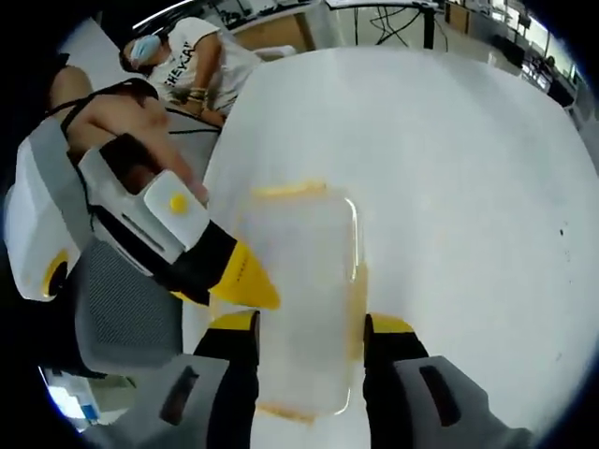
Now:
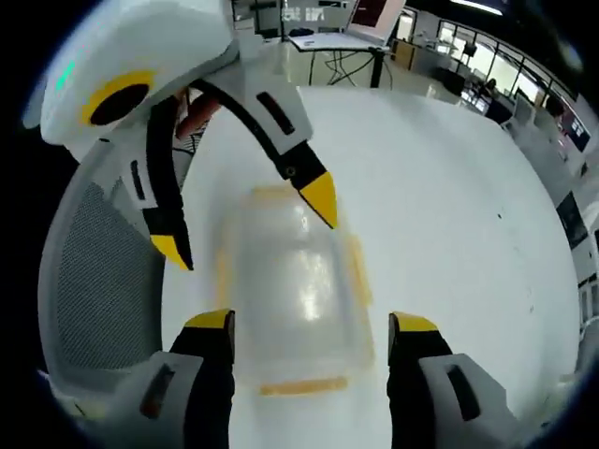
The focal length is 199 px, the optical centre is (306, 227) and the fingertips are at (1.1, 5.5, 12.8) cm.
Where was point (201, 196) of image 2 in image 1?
[225, 184]
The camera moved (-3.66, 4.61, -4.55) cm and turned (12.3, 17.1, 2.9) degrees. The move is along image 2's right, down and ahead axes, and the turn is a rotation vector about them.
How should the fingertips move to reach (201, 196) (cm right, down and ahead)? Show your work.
Match in image 1: (225, 184)
Lens distortion: too large to triangulate
Depth: about 27.9 cm
Right of the camera: about -16.5 cm
Down from the camera: about -4.9 cm
From the fingertips = (right, down, depth) - fingertips = (-16.5, -4.9, 27.9) - (1.1, 5.5, 12.8) = (-17.6, -10.4, 15.1) cm
Would closing now pinch that exact spot? no
